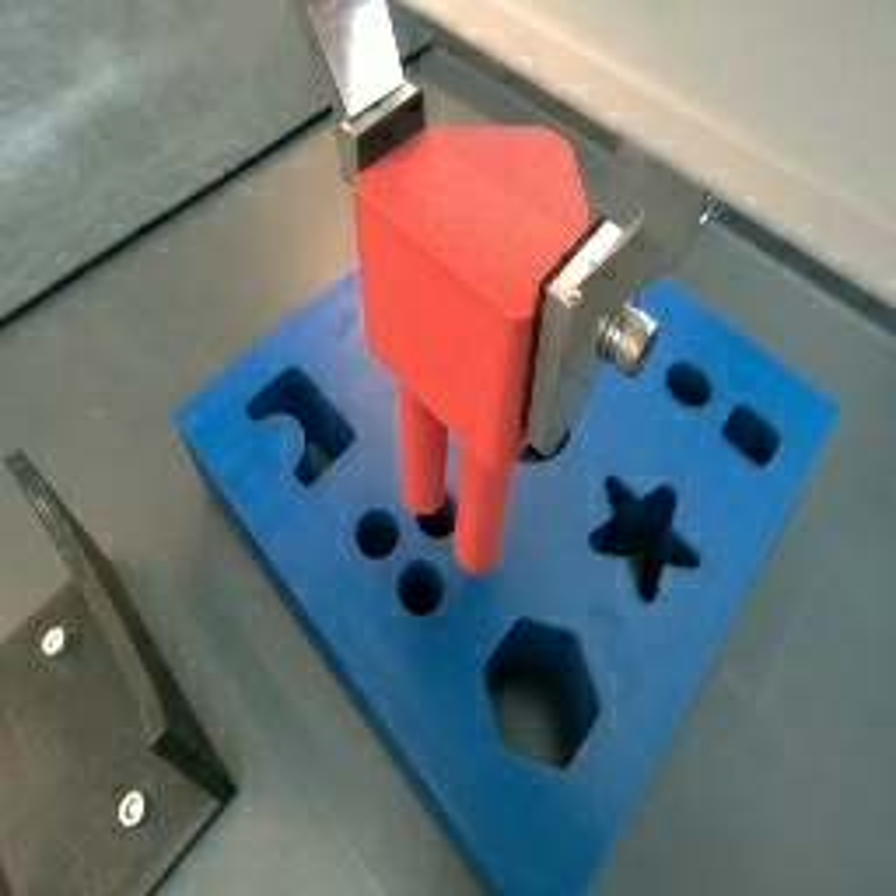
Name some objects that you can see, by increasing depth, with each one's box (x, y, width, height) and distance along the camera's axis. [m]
- black angle bracket: [0, 452, 234, 444]; 0.233 m
- blue shape sorting board: [178, 273, 658, 623]; 0.256 m

